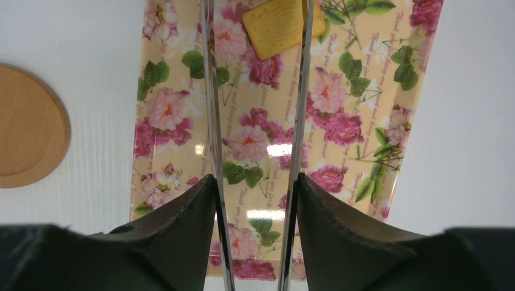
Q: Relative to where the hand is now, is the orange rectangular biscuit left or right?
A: right
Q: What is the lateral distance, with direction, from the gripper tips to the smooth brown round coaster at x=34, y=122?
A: left: 6.3 inches
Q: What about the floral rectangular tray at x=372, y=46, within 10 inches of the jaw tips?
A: yes
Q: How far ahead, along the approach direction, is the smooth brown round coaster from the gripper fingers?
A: 2.1 inches
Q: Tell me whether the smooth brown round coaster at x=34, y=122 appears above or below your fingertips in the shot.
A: above
